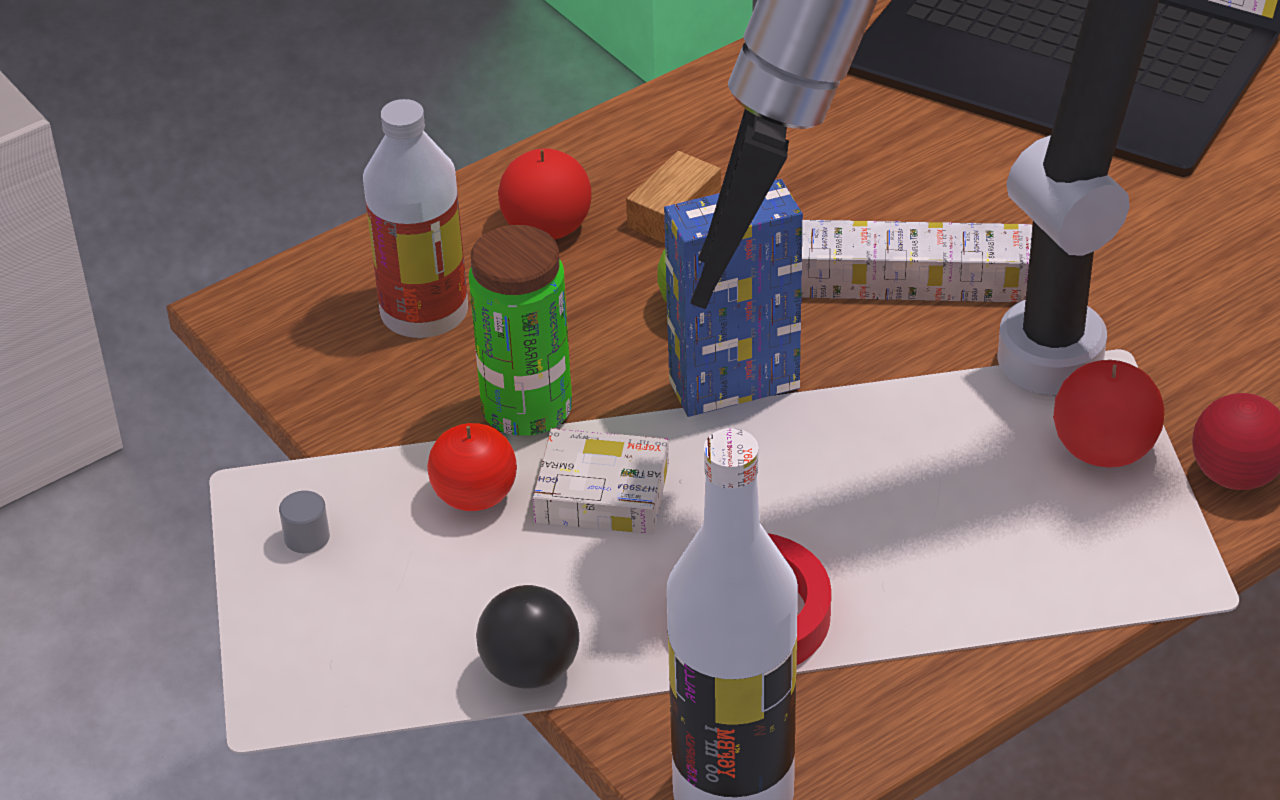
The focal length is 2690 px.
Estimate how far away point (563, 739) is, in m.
1.726
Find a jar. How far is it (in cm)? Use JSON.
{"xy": [520, 330], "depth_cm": 184.1}
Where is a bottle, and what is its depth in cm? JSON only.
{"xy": [414, 227], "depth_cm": 192.6}
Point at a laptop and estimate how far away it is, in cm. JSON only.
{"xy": [1034, 56], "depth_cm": 220.9}
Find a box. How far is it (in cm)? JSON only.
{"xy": [915, 260], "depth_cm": 198.7}
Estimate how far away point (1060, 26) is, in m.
2.236
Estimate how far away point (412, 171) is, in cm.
190.6
